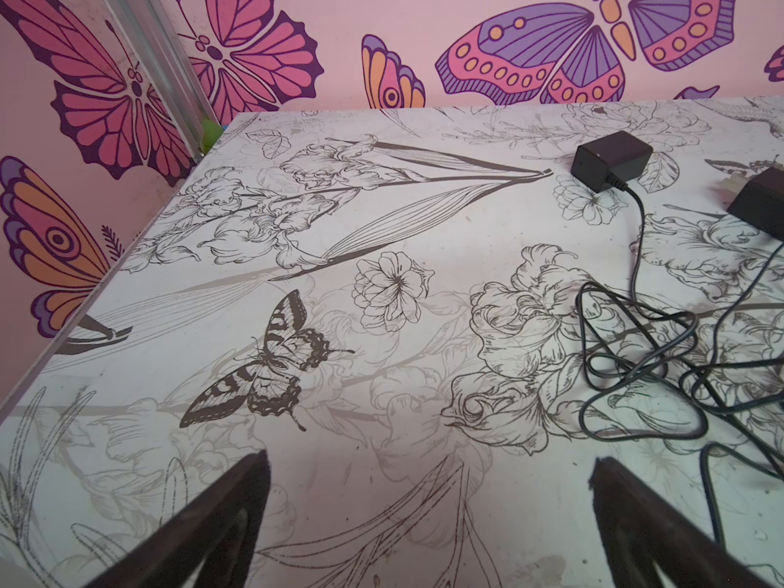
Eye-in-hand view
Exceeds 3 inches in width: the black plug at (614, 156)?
no
